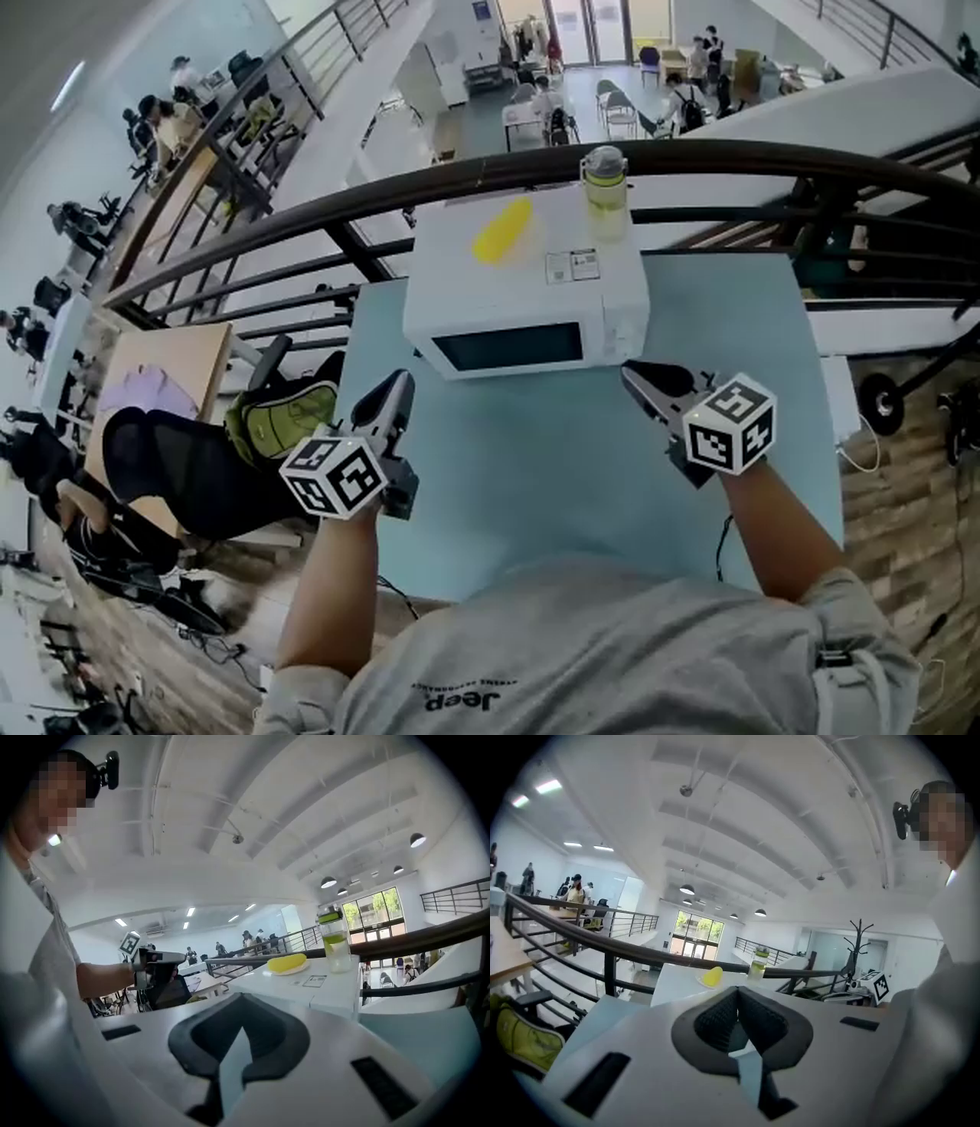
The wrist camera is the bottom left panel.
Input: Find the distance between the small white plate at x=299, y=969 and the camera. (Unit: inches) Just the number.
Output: 14.4
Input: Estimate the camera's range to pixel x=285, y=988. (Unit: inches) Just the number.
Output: 10.8
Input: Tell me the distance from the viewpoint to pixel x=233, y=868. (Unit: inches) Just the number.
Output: 113.6
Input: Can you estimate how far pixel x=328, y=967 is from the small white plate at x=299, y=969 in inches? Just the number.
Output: 3.7
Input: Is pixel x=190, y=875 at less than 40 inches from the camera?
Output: no
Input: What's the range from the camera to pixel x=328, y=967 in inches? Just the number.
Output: 12.1
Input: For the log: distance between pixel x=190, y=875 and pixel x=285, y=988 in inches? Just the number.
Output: 106.3
